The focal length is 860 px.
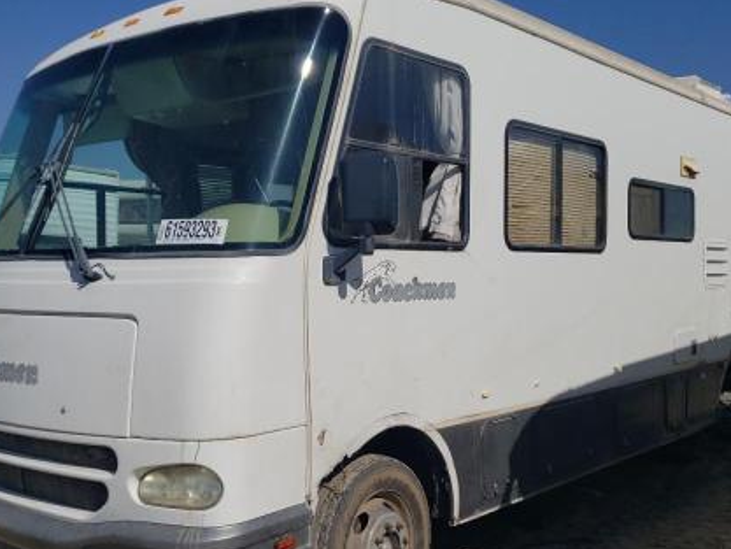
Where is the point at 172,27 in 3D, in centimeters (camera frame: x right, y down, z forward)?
(-97, -124, 434)

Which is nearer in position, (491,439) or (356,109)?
(356,109)

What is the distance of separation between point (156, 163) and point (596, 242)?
3069 millimetres

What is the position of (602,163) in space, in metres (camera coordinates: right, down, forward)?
(1.60, -0.75, 5.87)

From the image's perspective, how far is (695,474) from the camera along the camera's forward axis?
7.68 metres

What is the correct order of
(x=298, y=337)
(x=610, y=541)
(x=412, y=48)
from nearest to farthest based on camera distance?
(x=298, y=337) → (x=412, y=48) → (x=610, y=541)

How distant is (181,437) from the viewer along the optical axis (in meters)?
3.36

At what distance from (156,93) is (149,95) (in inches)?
2.1

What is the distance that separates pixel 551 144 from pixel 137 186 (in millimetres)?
2595

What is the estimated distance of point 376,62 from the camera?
4.10 m

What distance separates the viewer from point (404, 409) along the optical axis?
166 inches

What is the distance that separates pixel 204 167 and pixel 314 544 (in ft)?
5.79

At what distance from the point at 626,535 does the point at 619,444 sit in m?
0.62

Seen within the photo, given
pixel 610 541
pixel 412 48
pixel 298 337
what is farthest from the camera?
pixel 610 541

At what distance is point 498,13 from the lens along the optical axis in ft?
16.3

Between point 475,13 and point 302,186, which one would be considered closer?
point 302,186

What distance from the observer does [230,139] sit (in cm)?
388

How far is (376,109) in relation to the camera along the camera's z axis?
409 cm

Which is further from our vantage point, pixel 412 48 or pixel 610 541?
pixel 610 541

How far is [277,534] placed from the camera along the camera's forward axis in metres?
3.52

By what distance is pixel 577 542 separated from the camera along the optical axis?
18.9ft

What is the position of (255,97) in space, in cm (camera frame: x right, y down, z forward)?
(-50, -80, 391)

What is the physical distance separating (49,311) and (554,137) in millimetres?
3198
